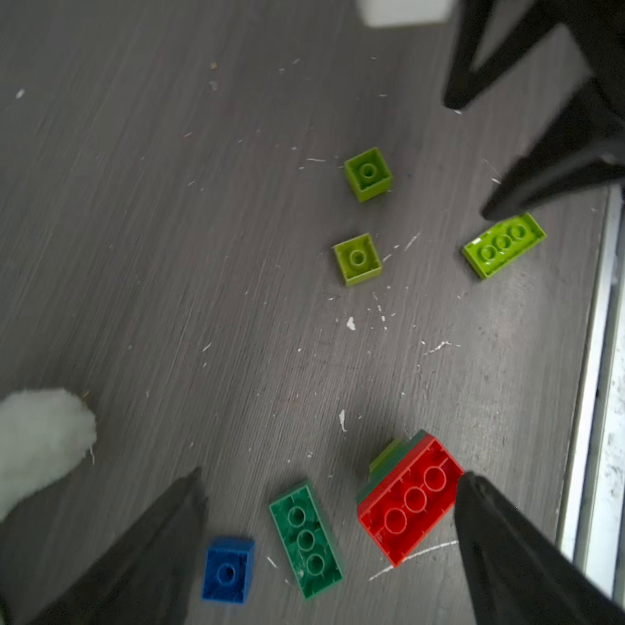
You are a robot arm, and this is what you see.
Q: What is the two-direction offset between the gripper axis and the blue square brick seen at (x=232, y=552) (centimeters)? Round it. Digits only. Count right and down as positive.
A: -7, 18
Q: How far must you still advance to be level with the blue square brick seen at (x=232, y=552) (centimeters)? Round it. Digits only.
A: 9
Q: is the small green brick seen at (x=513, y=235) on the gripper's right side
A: yep
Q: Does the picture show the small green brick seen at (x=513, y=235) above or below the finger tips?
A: above
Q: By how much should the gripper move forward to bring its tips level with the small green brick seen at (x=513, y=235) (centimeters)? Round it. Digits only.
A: 23
